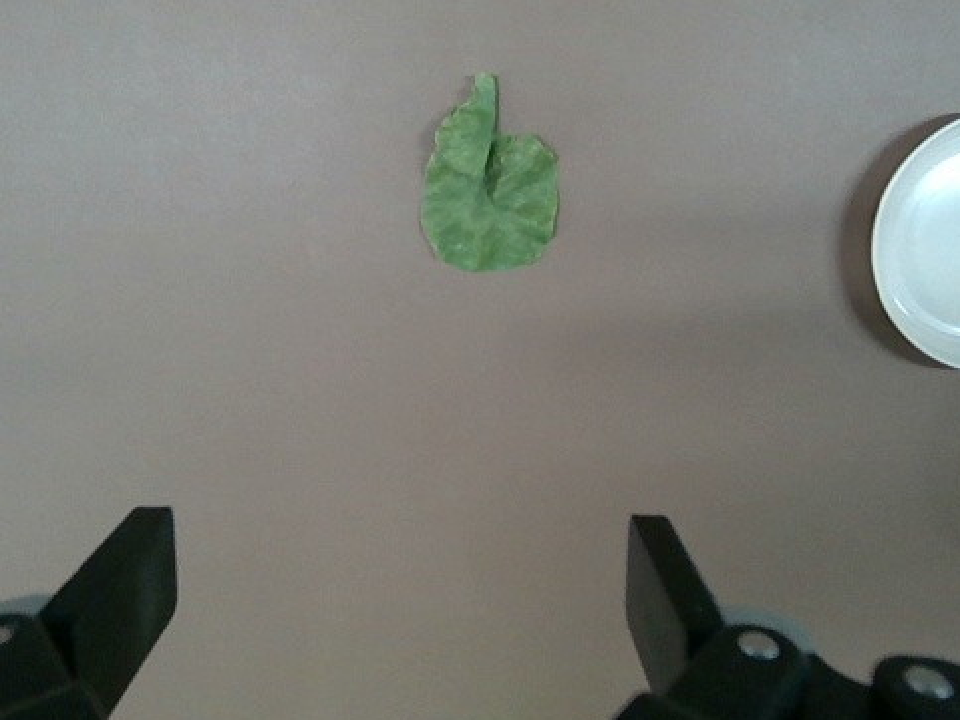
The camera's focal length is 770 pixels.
Determine whether the leaf is narrower than 15 centimetres.
[A] Yes
[B] No
[A]
I need the length of the leaf.
[A] 31.9 centimetres
[B] 14.6 centimetres
[B]
